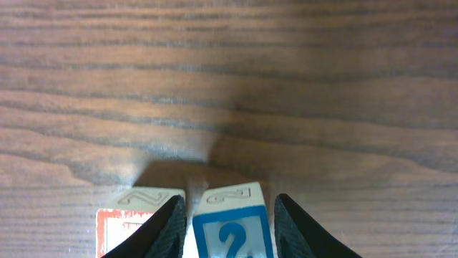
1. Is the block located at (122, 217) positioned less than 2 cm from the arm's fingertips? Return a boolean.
false
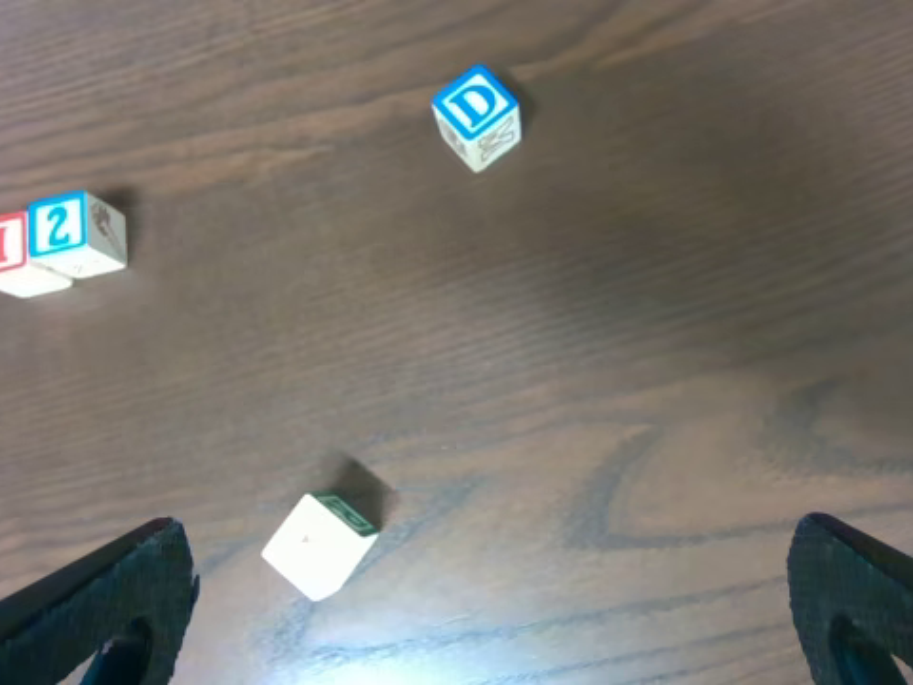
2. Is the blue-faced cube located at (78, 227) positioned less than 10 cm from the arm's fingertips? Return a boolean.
false
